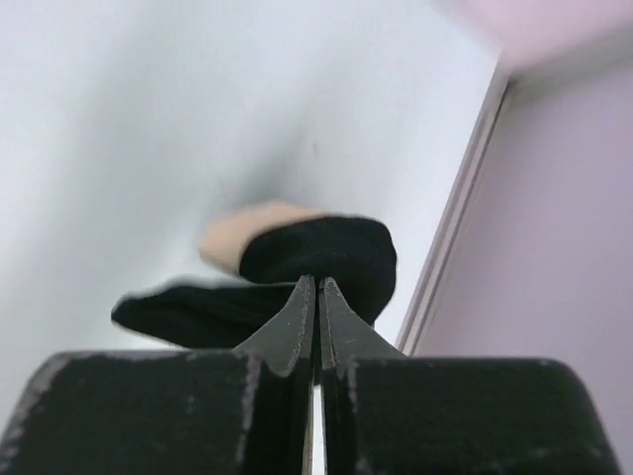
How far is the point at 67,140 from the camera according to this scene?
12.08 inches

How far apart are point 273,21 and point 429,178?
229 millimetres

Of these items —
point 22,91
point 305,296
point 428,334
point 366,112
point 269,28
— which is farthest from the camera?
point 428,334

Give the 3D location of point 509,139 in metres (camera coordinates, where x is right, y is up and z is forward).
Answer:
(0.241, 0.129, 0.489)

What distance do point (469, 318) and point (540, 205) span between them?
145 millimetres

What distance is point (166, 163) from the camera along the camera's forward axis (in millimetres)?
335

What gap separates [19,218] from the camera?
296mm

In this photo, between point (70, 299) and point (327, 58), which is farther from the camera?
point (327, 58)

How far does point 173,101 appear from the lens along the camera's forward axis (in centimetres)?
33.6

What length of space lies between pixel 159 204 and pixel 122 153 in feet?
0.167

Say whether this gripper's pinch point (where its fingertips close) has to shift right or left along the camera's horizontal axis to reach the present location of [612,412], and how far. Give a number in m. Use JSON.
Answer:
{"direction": "right", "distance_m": 0.218}

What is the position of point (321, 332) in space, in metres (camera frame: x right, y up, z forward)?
(0.000, -0.022, 0.091)

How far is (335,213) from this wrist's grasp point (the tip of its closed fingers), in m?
0.249

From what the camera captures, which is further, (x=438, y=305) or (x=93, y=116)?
(x=438, y=305)

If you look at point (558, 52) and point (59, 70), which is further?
point (558, 52)

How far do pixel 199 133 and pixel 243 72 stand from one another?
0.235ft

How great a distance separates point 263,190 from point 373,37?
205 mm

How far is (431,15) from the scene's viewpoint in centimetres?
43.4

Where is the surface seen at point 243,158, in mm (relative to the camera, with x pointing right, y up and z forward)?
(-72, 76, 359)

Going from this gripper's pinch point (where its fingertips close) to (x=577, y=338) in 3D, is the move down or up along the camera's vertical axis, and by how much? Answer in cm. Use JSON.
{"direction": "down", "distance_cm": 6.7}

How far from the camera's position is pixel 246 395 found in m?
0.033

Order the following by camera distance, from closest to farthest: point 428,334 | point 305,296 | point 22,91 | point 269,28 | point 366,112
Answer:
point 305,296, point 22,91, point 269,28, point 366,112, point 428,334

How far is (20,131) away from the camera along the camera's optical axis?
29.6 cm

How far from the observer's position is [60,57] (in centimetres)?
30.5

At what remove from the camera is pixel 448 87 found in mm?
444

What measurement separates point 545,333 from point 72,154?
0.437 metres

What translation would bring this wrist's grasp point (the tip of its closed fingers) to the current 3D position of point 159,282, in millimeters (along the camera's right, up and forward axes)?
(-138, -20, 184)
